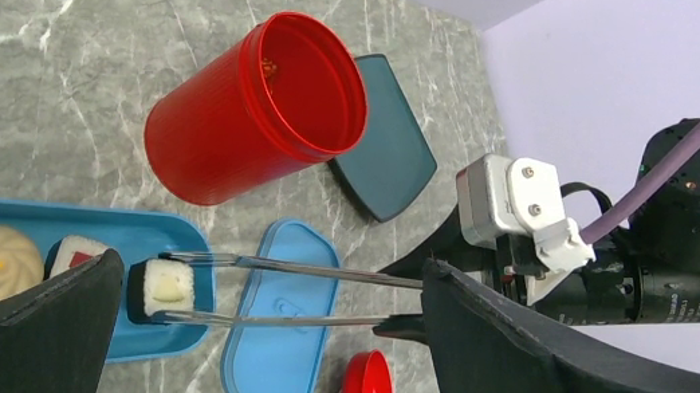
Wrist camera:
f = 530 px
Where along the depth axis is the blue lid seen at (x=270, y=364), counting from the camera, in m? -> 0.462m
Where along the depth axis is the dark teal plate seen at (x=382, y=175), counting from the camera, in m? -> 0.631m
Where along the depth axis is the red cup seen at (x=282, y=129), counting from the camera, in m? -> 0.338m
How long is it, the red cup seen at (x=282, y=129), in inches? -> 7.1in
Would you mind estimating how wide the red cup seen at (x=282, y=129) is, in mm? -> 96mm
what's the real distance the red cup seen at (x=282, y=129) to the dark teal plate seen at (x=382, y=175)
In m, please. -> 0.315m
